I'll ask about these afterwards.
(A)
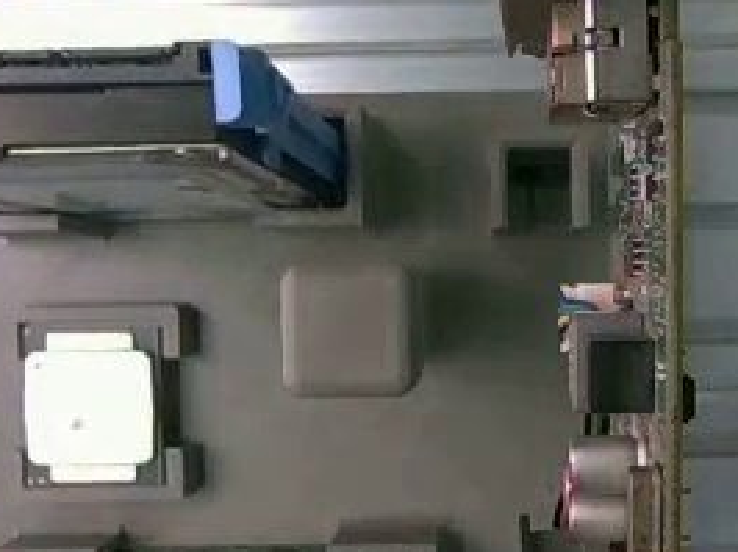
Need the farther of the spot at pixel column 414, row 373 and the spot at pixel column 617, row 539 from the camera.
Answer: the spot at pixel column 414, row 373
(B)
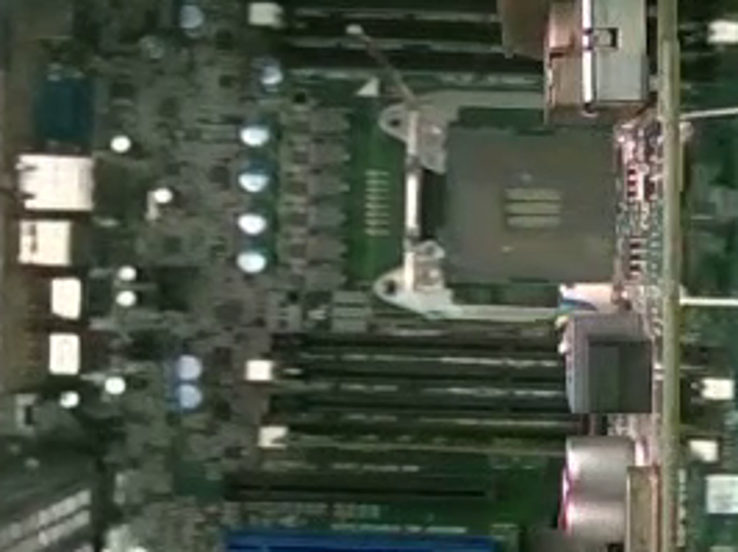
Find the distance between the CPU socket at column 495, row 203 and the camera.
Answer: 36.3 cm
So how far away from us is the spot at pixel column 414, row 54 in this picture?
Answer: 36.8 cm
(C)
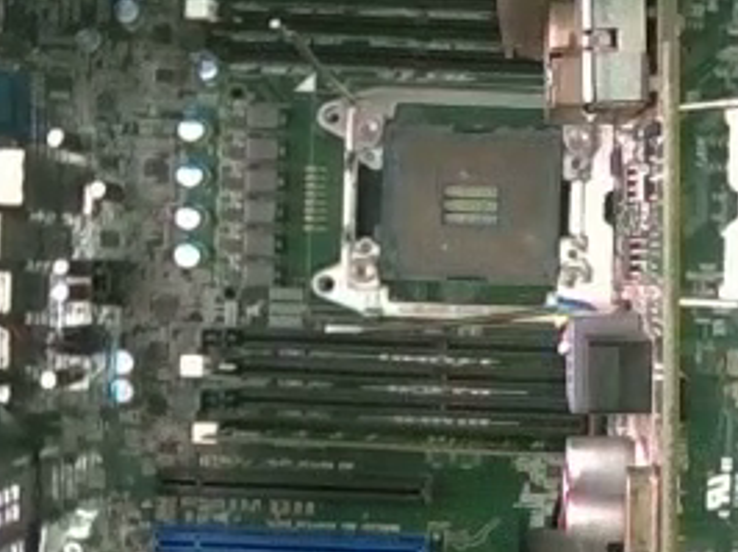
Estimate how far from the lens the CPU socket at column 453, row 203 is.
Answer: 36.4 cm
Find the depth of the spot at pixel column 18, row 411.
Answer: 38.1 cm
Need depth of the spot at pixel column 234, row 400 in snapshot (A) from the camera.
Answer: 38.4 cm
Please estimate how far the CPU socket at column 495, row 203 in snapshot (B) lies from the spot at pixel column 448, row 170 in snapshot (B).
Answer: 1.9 cm
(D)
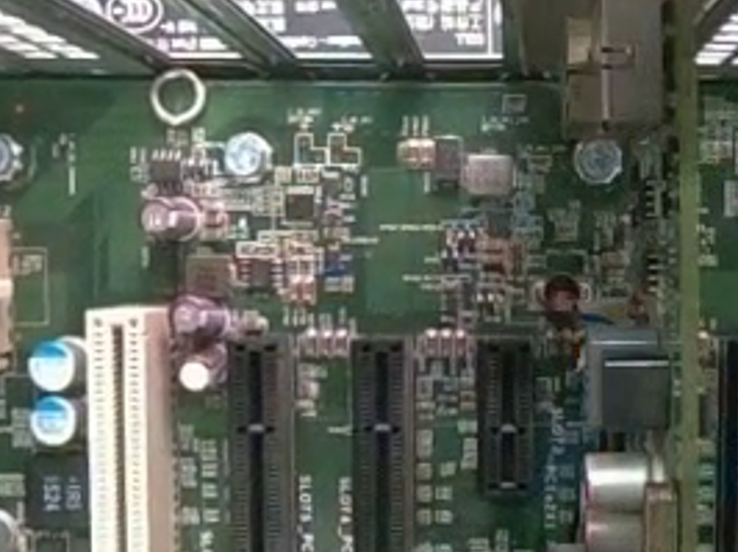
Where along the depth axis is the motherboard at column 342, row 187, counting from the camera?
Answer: 18.6 cm
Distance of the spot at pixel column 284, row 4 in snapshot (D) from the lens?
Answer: 14.1 cm
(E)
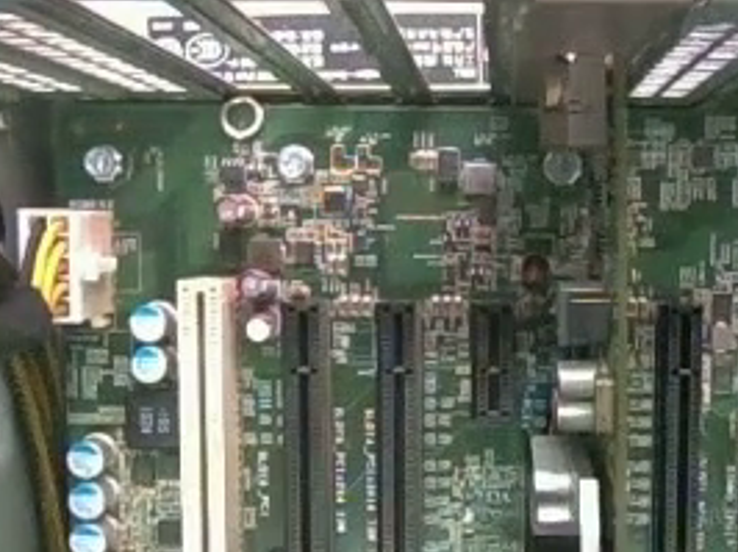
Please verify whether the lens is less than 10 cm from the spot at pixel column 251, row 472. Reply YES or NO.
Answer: NO
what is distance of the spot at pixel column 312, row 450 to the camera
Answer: 24.5 cm
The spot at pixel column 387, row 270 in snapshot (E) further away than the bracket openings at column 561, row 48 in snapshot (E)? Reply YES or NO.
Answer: YES
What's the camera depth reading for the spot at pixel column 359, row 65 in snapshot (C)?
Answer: 37.0 cm
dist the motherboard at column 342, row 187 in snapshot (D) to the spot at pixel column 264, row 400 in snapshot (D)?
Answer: 3.8 cm
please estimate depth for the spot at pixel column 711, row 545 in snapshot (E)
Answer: 23.5 cm
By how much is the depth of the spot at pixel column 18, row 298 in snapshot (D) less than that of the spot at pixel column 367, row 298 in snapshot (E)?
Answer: 5.1 cm
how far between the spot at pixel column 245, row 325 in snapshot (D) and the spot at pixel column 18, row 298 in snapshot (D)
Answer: 3.8 cm
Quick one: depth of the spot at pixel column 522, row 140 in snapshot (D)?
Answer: 18.2 cm
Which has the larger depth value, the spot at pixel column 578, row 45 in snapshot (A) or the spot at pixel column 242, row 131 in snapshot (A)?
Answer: the spot at pixel column 242, row 131 in snapshot (A)
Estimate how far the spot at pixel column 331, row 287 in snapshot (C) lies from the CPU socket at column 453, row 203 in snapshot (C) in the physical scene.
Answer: 4.9 cm
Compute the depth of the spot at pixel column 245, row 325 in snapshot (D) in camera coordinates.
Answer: 18.8 cm
